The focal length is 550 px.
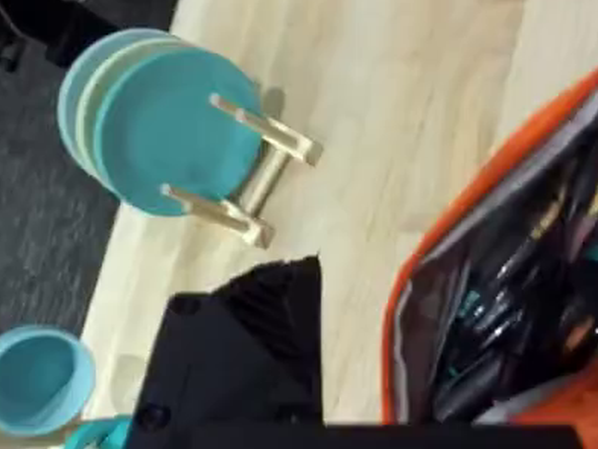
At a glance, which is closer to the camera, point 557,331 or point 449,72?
point 557,331

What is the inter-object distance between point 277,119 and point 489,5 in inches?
6.45

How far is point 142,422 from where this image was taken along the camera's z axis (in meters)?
0.125

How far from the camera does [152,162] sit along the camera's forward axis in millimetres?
363

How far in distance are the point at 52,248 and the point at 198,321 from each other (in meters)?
2.108

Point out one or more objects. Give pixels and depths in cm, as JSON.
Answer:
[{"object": "bag", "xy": [556, 254], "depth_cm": 25.4}, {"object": "teal mug", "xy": [25, 376], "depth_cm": 31.4}]

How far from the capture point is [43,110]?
2.319 m

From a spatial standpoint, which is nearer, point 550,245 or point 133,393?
point 550,245

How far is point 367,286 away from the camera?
1.134 ft

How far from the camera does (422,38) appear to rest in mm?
360

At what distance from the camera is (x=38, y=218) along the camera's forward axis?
2161 millimetres

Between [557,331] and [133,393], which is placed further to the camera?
[133,393]

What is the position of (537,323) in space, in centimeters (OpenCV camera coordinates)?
(10.8, 4.5, 24.5)

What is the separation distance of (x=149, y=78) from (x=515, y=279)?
0.236m

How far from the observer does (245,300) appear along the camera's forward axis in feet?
0.544

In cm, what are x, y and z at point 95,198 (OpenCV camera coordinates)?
(-71.9, -9.1, 199.5)

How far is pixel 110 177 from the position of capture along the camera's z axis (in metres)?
0.351

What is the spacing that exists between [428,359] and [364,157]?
0.532 ft
